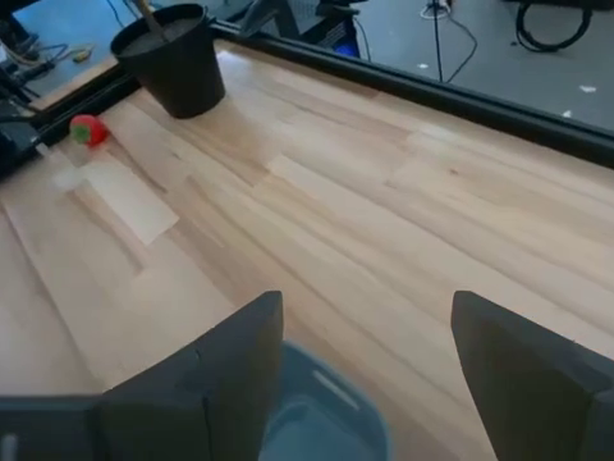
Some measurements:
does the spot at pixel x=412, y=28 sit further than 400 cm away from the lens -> No
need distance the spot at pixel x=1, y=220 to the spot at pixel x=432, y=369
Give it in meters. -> Around 0.519 m
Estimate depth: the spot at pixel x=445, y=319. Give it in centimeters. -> Around 27.5 cm
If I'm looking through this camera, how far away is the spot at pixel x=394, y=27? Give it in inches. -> Around 90.4 in
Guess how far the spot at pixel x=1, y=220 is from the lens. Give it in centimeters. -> Around 51.2 cm
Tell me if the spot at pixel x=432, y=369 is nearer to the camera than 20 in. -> Yes
